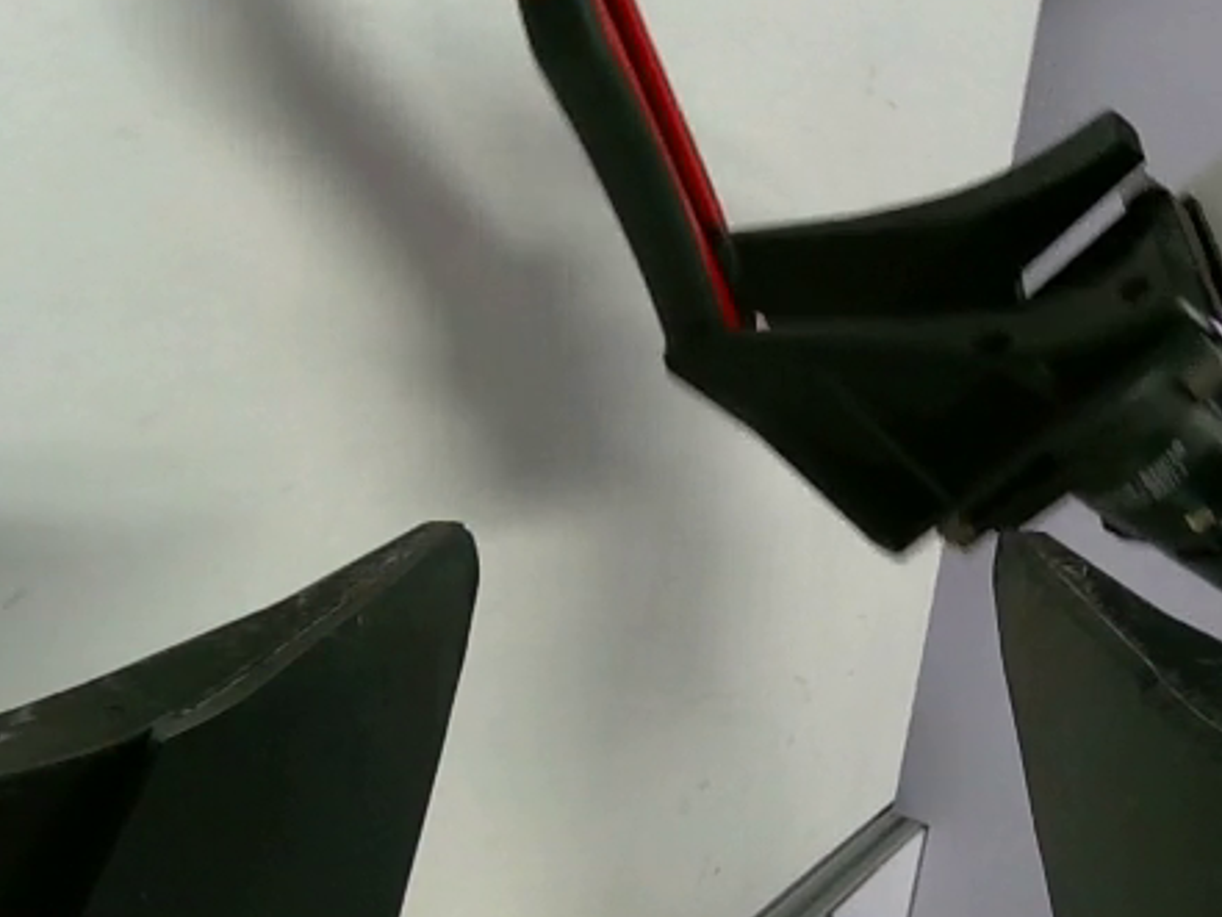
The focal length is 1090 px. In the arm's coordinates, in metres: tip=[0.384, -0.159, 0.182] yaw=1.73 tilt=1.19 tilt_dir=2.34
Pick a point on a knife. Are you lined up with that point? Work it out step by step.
Knife: at (611, 90)
Going straight down, the gripper lands at: (16, 400)
Gap right in the picture ≈ 0.081 m
Gap up in the picture ≈ 0.059 m
Picture right, in the arm's axes = (cos(yaw), sin(yaw)) = (cos(1.73), sin(1.73)) = (-0.159, 0.987)
Picture up, in the arm's axes = (-sin(yaw), cos(yaw)) = (-0.987, -0.159)
Move = gap right × picture right + gap up × picture up = 0.081 × (-0.159, 0.987) + 0.059 × (-0.987, -0.159) = (-0.071, 0.071) m
New position = tip + move = (0.384, -0.159) + (-0.071, 0.071) = (0.313, -0.088) m
Length of the move = √((-0.071)² + 0.071²) = 0.100 m
Lined up (within 0.02 m)? 0.100 ≥ 0.02, so no
